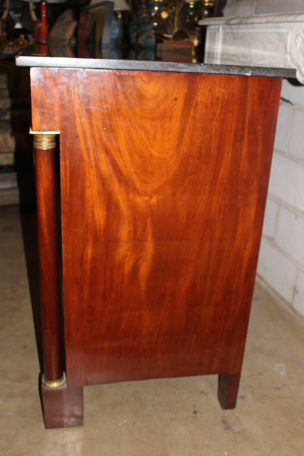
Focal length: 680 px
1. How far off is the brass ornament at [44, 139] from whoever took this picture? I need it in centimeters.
Depth: 151.3 cm.
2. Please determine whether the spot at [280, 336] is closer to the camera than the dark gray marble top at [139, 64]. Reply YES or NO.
NO
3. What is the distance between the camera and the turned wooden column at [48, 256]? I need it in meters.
Approximately 1.635 m.
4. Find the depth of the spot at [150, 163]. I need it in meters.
That's 1.560 m.
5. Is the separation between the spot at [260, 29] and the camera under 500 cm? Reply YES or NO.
YES
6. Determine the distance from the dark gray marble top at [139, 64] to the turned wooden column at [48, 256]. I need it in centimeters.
Somewhere around 51.0 cm.
